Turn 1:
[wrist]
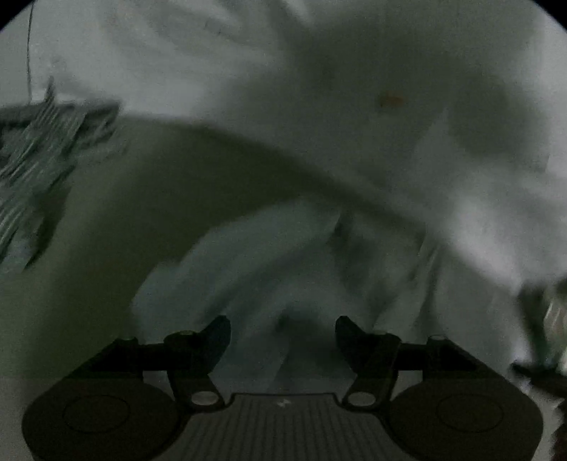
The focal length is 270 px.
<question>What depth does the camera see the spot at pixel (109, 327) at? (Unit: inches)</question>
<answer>Roughly 7.5 inches.</answer>
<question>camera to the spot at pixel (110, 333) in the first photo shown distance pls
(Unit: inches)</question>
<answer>Roughly 7.4 inches.</answer>
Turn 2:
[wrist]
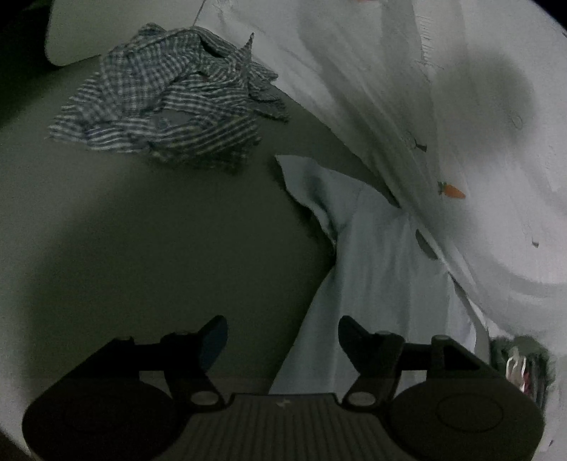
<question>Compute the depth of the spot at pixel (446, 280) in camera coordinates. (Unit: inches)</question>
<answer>Roughly 21.7 inches.</answer>
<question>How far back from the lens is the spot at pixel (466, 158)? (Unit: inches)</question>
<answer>Roughly 14.7 inches.</answer>
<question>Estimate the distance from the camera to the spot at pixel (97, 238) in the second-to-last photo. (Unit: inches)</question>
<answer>Roughly 9.6 inches.</answer>
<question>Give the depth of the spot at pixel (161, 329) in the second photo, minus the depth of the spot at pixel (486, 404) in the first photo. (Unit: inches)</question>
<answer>6.8 inches.</answer>
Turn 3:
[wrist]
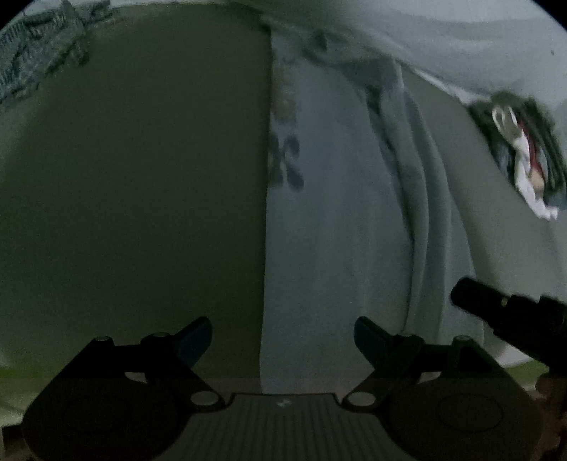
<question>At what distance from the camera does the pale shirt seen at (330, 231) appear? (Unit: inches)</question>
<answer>Roughly 8.7 inches.</answer>
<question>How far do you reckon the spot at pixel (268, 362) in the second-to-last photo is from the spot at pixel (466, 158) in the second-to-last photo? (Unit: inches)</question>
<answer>Roughly 18.0 inches.</answer>
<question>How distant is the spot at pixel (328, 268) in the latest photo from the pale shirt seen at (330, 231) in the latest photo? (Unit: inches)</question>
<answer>Roughly 1.4 inches.</answer>
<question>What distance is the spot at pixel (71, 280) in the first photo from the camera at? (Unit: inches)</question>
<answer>Roughly 7.9 inches.</answer>
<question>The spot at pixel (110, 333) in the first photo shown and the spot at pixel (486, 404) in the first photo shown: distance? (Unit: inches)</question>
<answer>Roughly 10.3 inches.</answer>
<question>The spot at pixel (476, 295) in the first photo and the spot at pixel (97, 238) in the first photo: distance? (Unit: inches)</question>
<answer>Roughly 24.6 inches.</answer>
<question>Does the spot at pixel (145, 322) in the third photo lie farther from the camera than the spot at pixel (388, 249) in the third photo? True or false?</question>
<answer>False.</answer>
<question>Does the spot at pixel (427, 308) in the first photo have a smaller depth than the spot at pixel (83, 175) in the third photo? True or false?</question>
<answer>False.</answer>
